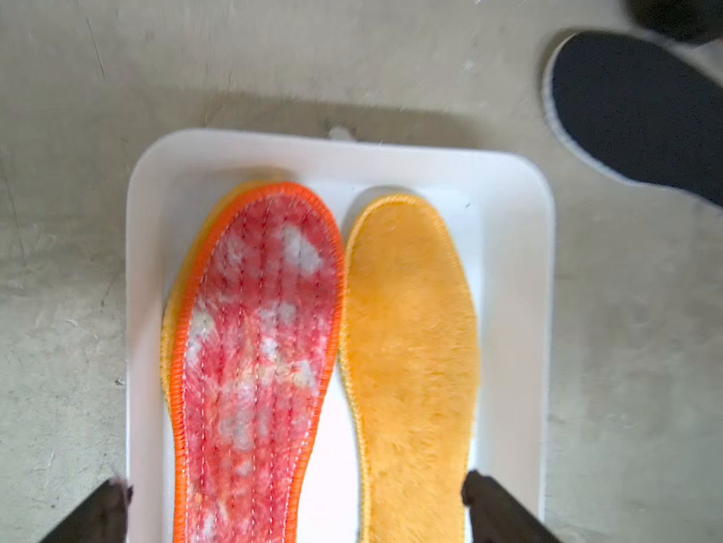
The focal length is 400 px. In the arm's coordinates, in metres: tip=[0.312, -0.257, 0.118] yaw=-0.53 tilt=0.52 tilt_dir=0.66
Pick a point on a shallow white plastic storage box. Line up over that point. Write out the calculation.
Shallow white plastic storage box: pixel (516, 195)
Going straight down, the gripper lands at: (265, 400)
Offset right in the picture ≈ 0.121 m
Offset up in the picture ≈ 0.090 m
Picture right, in the arm's axes = (cos(yaw), sin(yaw)) = (cos(-0.53), sin(-0.53)) = (0.863, -0.506)
Picture up, in the arm's axes = (-sin(yaw), cos(yaw)) = (0.506, 0.863)
Move = offset right × picture right + offset up × picture up = 0.121 × (0.863, -0.506) + 0.090 × (0.506, 0.863) = (0.150, 0.016) m
Target = tip + move = (0.312, -0.257) + (0.150, 0.016) = (0.462, -0.241) m
Length of the move = √(0.150² + 0.016²) = 0.151 m
Lined up already (within 0.02 m)? 0.151 ≥ 0.02, so no
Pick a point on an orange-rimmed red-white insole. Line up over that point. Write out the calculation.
Orange-rimmed red-white insole: pixel (256, 359)
Going straight down, the gripper lands at: (265, 400)
Offset right in the picture ≈ -0.004 m
Offset up in the picture ≈ 0.017 m
Picture right, in the arm's axes = (cos(yaw), sin(yaw)) = (cos(-0.53), sin(-0.53)) = (0.863, -0.506)
Picture up, in the arm's axes = (-sin(yaw), cos(yaw)) = (0.506, 0.863)
Move = offset right × picture right + offset up × picture up = -0.004 × (0.863, -0.506) + 0.017 × (0.506, 0.863) = (0.005, 0.017) m
Target = tip + move = (0.312, -0.257) + (0.005, 0.017) = (0.317, -0.240) m
Length of the move = √(0.005² + 0.017²) = 0.018 m
Lined up already (within 0.02 m)? 0.018 < 0.02, so yes
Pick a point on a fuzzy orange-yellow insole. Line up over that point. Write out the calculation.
Fuzzy orange-yellow insole: pixel (409, 359)
Going straight down, the gripper lands at: (265, 400)
Offset right in the picture ≈ 0.075 m
Offset up in the picture ≈ 0.013 m
Picture right, in the arm's axes = (cos(yaw), sin(yaw)) = (cos(-0.53), sin(-0.53)) = (0.863, -0.506)
Picture up, in the arm's axes = (-sin(yaw), cos(yaw)) = (0.506, 0.863)
Move = offset right × picture right + offset up × picture up = 0.075 × (0.863, -0.506) + 0.013 × (0.506, 0.863) = (0.071, -0.027) m
Target = tip + move = (0.312, -0.257) + (0.071, -0.027) = (0.383, -0.284) m
Length of the move = √(0.071² + (-0.027)²) = 0.076 m
Lined up already (within 0.02 m)? 0.076 ≥ 0.02, so no
